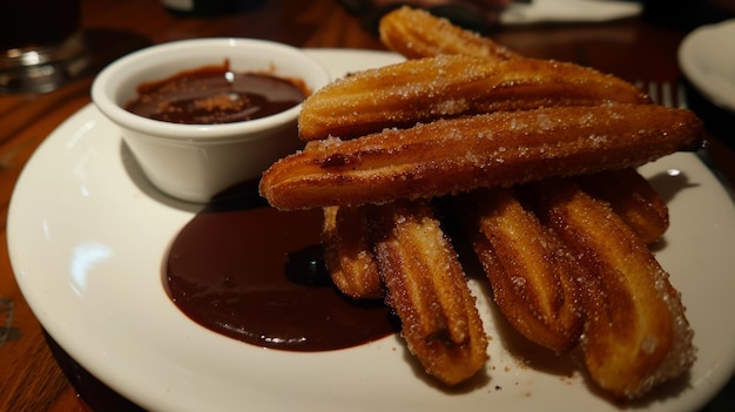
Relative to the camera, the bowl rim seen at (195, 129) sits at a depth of 30.4 cm.
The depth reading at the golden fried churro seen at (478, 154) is 25.9 cm.
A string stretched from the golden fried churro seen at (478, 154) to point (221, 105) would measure 11.6 cm.
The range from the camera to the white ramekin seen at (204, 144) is 31.0 cm.
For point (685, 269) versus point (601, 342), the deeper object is point (685, 269).
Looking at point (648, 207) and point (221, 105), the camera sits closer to point (648, 207).
